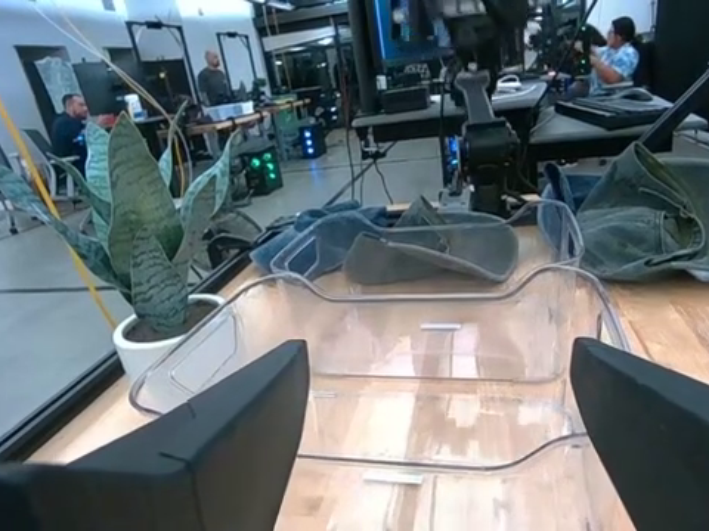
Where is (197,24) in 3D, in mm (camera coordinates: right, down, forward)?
(-1501, -2321, 4711)

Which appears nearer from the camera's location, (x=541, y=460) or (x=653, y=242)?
(x=541, y=460)

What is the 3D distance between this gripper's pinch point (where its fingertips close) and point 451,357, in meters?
0.328

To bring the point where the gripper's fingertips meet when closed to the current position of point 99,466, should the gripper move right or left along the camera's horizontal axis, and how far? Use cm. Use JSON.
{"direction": "left", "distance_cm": 4.7}

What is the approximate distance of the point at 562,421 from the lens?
1.074 feet

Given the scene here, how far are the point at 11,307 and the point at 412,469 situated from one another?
3626 millimetres

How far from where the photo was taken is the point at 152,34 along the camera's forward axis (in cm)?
464.3

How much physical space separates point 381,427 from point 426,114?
945 millimetres

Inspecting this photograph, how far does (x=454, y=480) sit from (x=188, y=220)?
0.886 ft

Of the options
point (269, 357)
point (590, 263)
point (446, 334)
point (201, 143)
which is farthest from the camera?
point (201, 143)

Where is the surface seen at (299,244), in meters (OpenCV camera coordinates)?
(-0.072, -0.028, 0.643)

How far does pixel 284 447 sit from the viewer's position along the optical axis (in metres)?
0.090

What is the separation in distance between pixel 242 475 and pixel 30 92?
230.89 inches

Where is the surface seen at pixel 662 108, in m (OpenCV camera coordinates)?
(0.675, -0.345, 0.996)

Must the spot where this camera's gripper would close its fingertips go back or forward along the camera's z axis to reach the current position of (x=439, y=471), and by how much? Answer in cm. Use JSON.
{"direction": "forward", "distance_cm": 19.9}

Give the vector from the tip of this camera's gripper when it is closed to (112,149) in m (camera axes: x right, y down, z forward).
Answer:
(-0.167, -0.092, 0.198)

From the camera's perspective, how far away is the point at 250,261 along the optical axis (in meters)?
0.750

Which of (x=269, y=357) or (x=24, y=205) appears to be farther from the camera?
(x=24, y=205)

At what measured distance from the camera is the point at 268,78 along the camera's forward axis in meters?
4.994

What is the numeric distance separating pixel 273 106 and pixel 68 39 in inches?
77.23

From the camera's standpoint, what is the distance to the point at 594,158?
3.528ft

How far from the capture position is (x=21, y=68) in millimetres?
4717

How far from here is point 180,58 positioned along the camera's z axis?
4679 mm

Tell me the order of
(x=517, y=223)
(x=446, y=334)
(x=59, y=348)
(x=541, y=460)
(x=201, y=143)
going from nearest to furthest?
(x=541, y=460), (x=446, y=334), (x=517, y=223), (x=59, y=348), (x=201, y=143)

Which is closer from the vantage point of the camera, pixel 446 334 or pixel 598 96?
pixel 446 334

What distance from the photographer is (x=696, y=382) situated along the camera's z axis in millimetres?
74

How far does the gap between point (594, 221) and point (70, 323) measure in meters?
2.963
